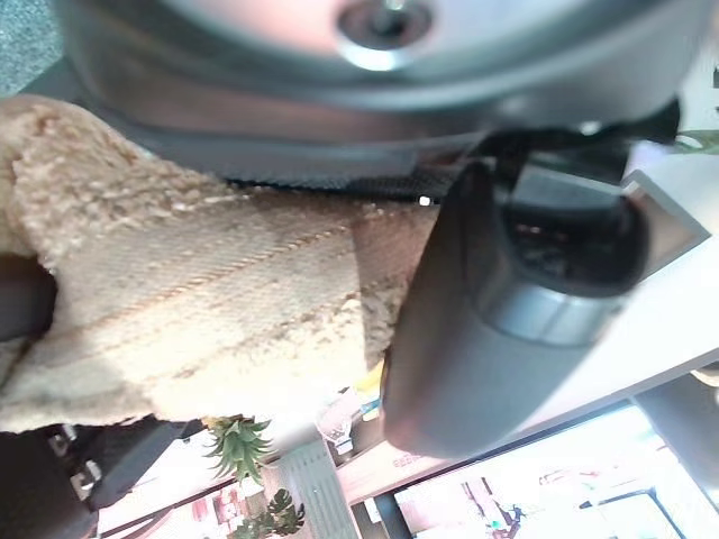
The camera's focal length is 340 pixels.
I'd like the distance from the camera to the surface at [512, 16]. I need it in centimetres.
4.1 centimetres from the camera.

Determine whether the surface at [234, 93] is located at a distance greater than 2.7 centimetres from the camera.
Yep.

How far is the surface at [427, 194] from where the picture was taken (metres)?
Around 0.080 metres.

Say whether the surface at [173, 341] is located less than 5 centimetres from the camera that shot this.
Nope.

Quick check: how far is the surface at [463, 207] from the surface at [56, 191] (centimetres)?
It comes to 9.7 centimetres.

